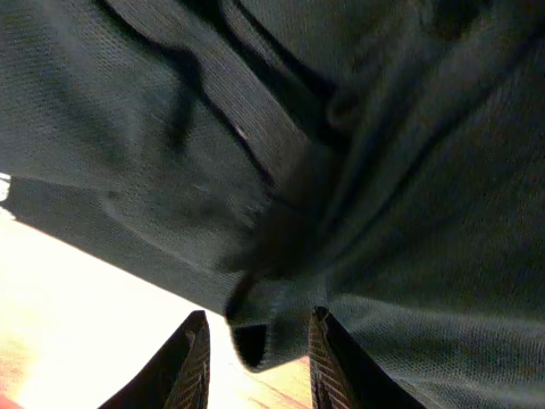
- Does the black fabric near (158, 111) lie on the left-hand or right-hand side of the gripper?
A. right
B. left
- B
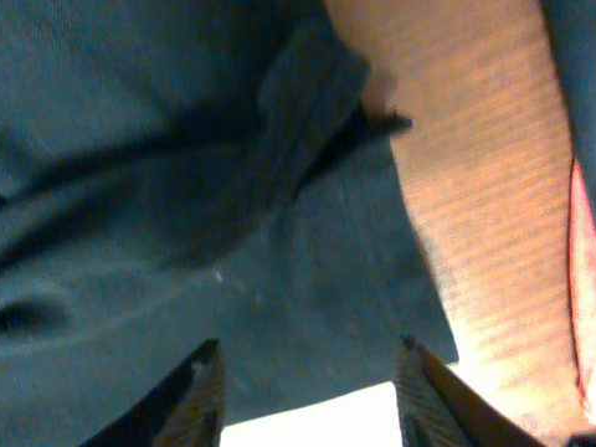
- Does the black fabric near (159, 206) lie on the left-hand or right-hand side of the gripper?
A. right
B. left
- B
